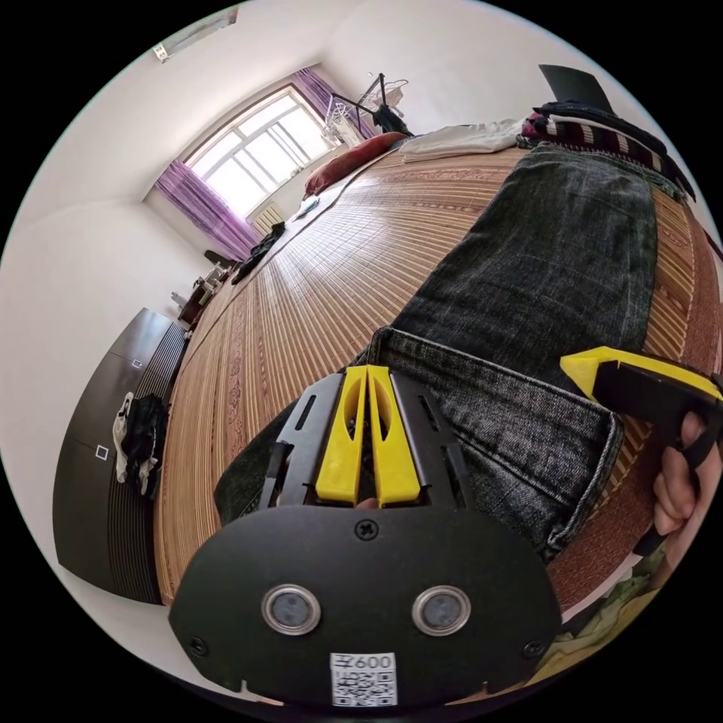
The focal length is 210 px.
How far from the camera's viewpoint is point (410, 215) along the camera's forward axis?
519 mm

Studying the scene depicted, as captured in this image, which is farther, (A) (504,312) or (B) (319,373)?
(B) (319,373)

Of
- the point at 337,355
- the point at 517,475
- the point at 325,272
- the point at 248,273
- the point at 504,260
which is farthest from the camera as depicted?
the point at 248,273

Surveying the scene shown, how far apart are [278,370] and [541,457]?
522 millimetres

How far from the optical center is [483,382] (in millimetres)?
184

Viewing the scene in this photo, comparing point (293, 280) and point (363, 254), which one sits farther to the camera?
point (293, 280)

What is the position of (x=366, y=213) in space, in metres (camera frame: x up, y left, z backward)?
(0.620, -0.003, -0.717)

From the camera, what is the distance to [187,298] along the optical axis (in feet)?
9.909

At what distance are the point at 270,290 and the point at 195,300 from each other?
3.177 m

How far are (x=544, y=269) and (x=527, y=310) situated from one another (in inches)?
3.51

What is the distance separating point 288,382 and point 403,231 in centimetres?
48.2

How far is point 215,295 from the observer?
99.30 inches

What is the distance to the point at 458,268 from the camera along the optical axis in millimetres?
310

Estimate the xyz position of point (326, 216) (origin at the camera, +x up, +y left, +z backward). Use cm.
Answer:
(89.4, 23.0, -104.9)

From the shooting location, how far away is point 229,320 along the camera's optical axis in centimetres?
108.9

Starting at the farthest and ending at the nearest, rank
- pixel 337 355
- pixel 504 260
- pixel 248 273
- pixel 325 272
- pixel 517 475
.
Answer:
pixel 248 273 > pixel 325 272 > pixel 337 355 > pixel 504 260 > pixel 517 475

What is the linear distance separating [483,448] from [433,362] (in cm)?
10.3

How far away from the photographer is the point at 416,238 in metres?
0.449

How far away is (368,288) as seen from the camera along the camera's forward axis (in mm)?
455

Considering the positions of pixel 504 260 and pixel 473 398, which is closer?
pixel 473 398

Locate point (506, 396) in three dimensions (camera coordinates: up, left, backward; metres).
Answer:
(-0.024, -0.126, -0.165)

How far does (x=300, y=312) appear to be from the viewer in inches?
23.46

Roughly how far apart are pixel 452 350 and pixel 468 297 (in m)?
0.119
